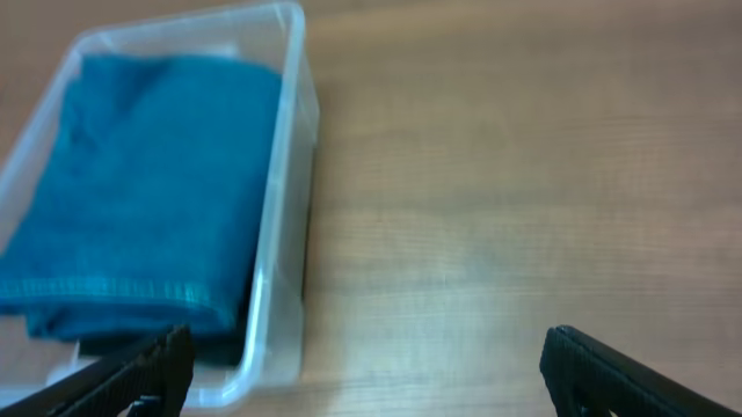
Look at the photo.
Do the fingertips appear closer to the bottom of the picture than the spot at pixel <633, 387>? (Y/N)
N
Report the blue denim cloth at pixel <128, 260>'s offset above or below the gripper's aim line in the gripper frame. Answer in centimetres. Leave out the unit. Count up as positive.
-7.5
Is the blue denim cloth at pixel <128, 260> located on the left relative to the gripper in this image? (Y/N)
Y
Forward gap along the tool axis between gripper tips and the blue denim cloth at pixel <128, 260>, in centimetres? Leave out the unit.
15.5
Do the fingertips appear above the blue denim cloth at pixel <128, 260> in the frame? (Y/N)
N
